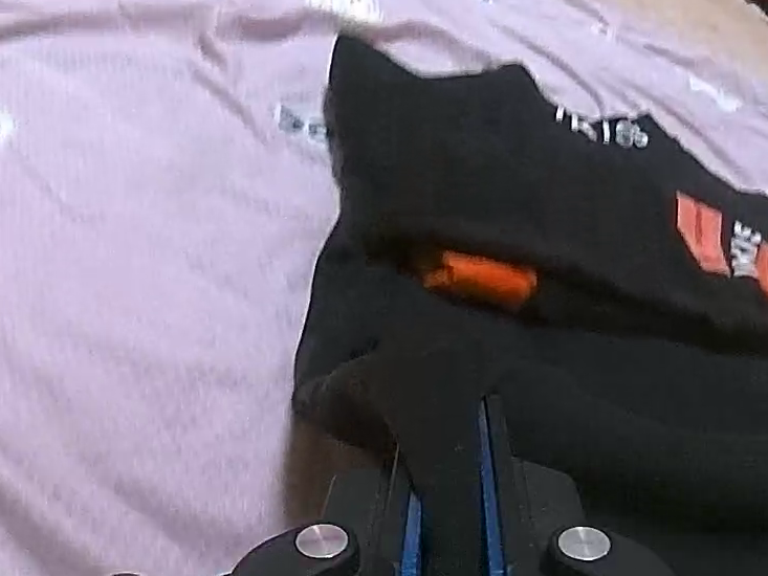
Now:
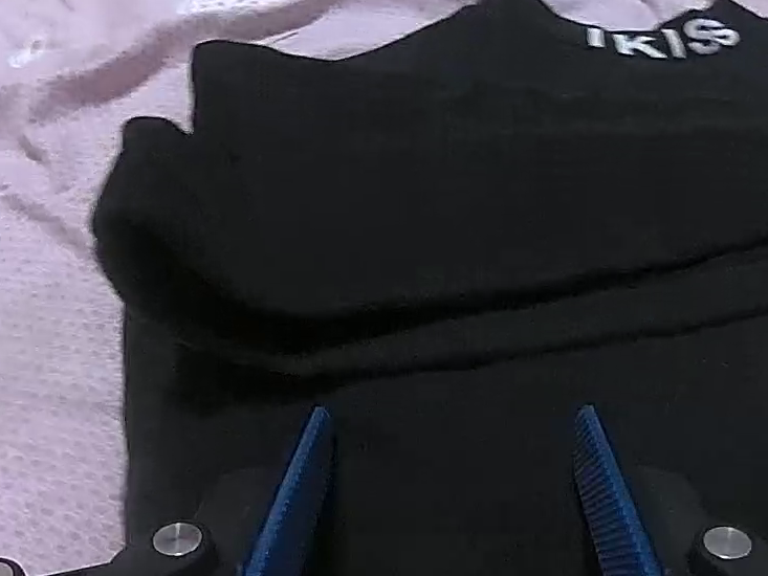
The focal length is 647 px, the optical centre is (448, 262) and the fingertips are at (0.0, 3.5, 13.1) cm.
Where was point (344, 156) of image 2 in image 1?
[424, 128]
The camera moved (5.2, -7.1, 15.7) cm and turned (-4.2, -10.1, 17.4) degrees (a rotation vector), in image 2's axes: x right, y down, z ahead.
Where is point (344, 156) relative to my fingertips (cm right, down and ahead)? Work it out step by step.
Match in image 1: (424, 128)
Lens distortion: small
Without the rotation = (424, 128) rotated by (4.2, 10.1, -17.4) degrees = (490, 74)
Parallax in x = 490 - 344 = 146 px
Pixels from centre = 490 - 448 = 42 px
Depth = (focal length × move right - pixels from centre × move ahead) / parallax = (647 × 5.2 - 42 × 15.7) / 146 = (3364.4 - 659.4) / 146 = 2705 / 146 = 18.5 cm
Right of the camera = (x - centre x) × depth / focal length = (344 - 448) × 18.5 / 647 = -3.0 cm
Down from the camera = (y - centre y) × depth / focal length = (156 - 262) × 18.5 / 647 = -3.0 cm
Offset = (right, down, depth) - fingertips = (-3.0, -3.0, 18.5) - (0.0, 3.5, 13.1) = (-3.0, -6.5, 5.4) cm
If I closed now, would that point be between the fingertips? no
